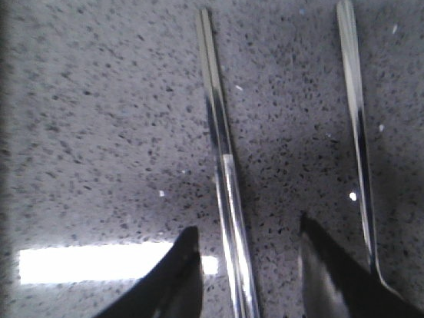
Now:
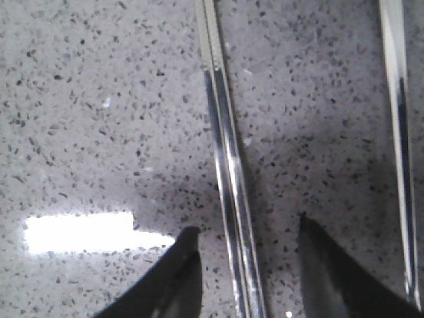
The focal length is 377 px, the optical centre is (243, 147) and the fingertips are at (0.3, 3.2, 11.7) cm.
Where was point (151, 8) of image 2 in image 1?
[163, 39]
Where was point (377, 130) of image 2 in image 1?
[342, 133]
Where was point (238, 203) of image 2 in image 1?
[231, 194]
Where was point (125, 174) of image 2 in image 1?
[139, 170]
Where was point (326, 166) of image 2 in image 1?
[302, 161]
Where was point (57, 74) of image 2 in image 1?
[87, 90]
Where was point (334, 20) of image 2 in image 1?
[305, 48]
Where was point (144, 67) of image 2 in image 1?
[157, 84]
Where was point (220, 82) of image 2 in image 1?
[217, 96]
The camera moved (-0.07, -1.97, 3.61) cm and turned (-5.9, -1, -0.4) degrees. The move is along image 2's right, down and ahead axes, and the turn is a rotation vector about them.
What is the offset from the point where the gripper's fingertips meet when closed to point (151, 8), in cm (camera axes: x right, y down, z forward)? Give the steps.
Match in image 1: (163, 39)
Lens distortion: small
With the camera's turn undone = (163, 39) rotated by (5.9, 1, 0.4) degrees = (168, -5)
Shift in x = 168 - 151 = 17 px
Pixels from centre = 168 - 243 = -75 px
Depth = (focal length × move right - pixels from centre × move ahead) / shift = (377 × (-0.07) - (-75) × 3.61) / 17 = (-26.39 - (-270.75)) / 17 = 244.36 / 17 = 14.4 cm
Right of the camera = (x - centre x) × depth / focal length = (151 - 243) × 14.4 / 377 = -3.5 cm
Down from the camera = (y - centre y) × depth / focal length = (8 - 147) × 14.4 / 377 = -5.3 cm
Offset = (right, down, depth) - fingertips = (-3.5, -5.3, 14.4) - (0.3, 3.2, 11.7) = (-3.8, -8.5, 2.7) cm
Between the fingers? no
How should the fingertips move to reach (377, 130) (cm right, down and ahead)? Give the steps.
Match in image 1: (342, 133)
Lens distortion: small
With the camera's turn undone = (342, 133) rotated by (5.9, 1, 0.4) degrees = (350, 94)
Shift in y = 94 - 130 = -36 px
Pixels from centre = 94 - 147 = -53 px
Depth = (focal length × move down - pixels from centre × move ahead) / shift = (377 × (-1.97) - (-53) × 3.61) / (-36) = (-742.69 - (-191.33)) / (-36) = -551.36 / (-36) = 15.3 cm
Right of the camera = (x - centre x) × depth / focal length = (377 - 243) × 15.3 / 377 = 5.4 cm
Down from the camera = (y - centre y) × depth / focal length = (130 - 147) × 15.3 / 377 = -0.7 cm
Offset = (right, down, depth) - fingertips = (5.4, -0.7, 15.3) - (0.3, 3.2, 11.7) = (5.1, -3.9, 3.6) cm
Between the fingers? no
